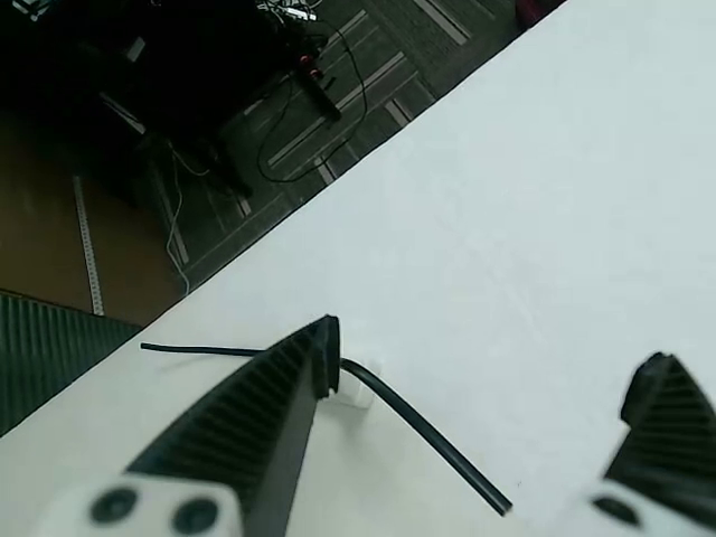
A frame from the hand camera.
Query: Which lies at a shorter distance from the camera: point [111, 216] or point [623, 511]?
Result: point [623, 511]
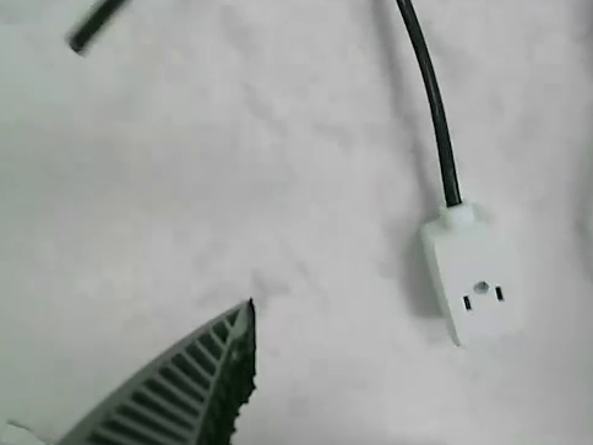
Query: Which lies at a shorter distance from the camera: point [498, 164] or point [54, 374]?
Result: point [498, 164]
